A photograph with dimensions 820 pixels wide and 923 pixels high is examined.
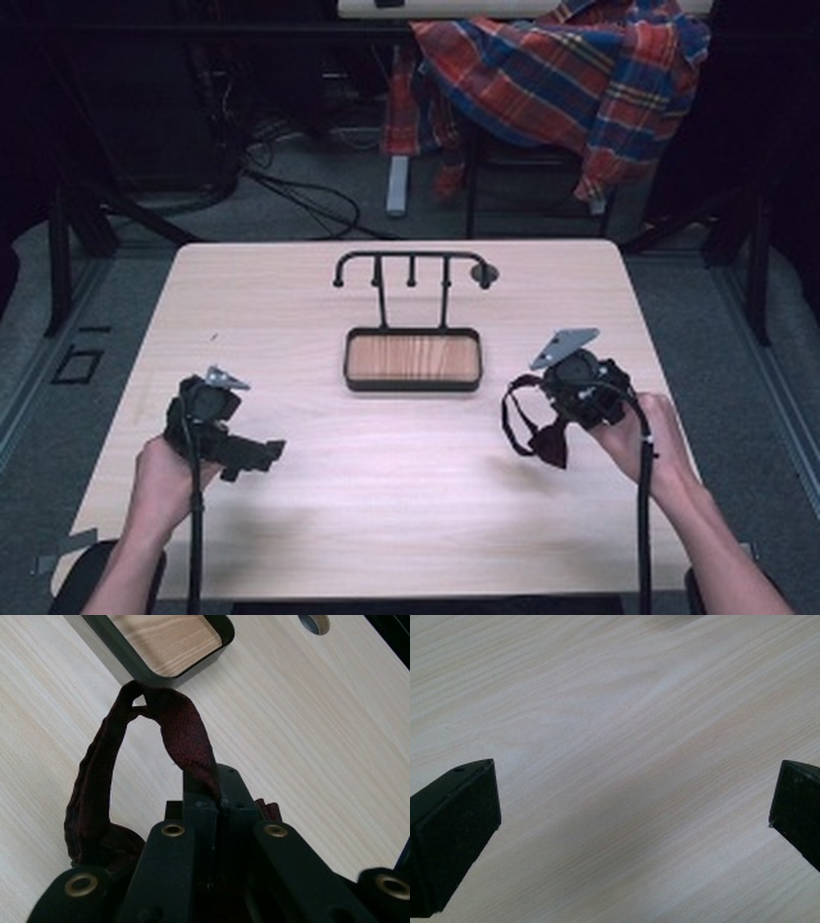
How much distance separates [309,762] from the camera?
29.1 cm

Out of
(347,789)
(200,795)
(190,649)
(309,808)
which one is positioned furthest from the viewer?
(347,789)

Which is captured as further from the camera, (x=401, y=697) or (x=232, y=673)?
(x=401, y=697)

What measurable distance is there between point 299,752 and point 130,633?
196 mm

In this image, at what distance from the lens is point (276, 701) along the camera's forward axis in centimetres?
29.3

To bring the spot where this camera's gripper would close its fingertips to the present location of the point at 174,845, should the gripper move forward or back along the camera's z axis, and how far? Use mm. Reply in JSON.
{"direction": "back", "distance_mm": 45}

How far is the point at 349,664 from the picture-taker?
35.5 centimetres

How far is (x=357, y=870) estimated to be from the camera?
279mm

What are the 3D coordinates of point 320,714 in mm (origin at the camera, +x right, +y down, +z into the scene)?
(126, -60, 314)

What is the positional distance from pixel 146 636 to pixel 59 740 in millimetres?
119

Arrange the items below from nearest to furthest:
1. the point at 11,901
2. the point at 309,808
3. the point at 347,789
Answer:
the point at 11,901, the point at 309,808, the point at 347,789

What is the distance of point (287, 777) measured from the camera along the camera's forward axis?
0.275 m

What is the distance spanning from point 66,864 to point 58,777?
6.1 centimetres

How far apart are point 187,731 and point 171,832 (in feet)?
0.111

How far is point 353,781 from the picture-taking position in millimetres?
308

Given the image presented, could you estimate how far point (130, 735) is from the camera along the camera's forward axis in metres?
0.222

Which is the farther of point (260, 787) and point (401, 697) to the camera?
point (401, 697)

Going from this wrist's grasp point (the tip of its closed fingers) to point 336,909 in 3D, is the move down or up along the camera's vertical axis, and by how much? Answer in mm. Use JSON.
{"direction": "down", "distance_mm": 16}

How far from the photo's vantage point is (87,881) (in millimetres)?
58

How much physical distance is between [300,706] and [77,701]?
8.77 inches

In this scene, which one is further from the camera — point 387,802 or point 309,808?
point 387,802

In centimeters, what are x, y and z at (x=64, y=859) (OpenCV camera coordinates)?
(-9.5, 6.2, 18.1)

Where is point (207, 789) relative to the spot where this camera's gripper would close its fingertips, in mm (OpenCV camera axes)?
(0, -2, -22)

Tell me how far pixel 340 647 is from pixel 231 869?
363 mm

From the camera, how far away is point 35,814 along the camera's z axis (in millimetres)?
181

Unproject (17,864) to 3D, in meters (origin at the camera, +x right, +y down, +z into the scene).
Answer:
(-0.121, 0.062, 0.169)

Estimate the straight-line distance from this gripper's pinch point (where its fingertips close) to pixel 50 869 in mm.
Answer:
134
